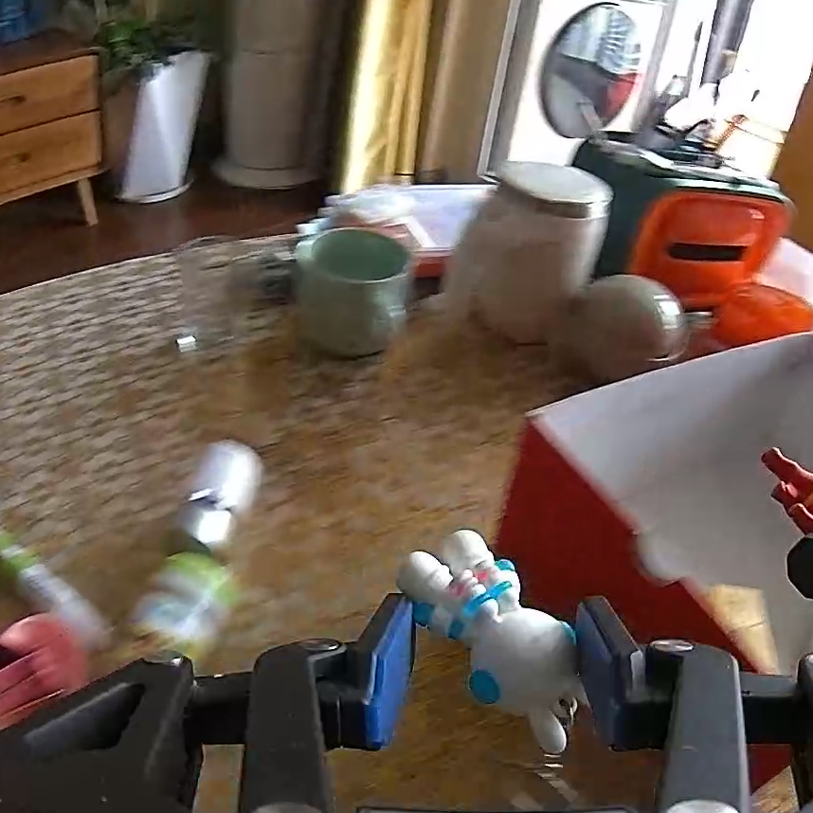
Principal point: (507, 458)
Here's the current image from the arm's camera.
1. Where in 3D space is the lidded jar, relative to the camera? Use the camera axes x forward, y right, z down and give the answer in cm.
(52.2, 3.1, -14.6)
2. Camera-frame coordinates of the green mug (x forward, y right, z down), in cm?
(47.8, -10.0, -10.5)
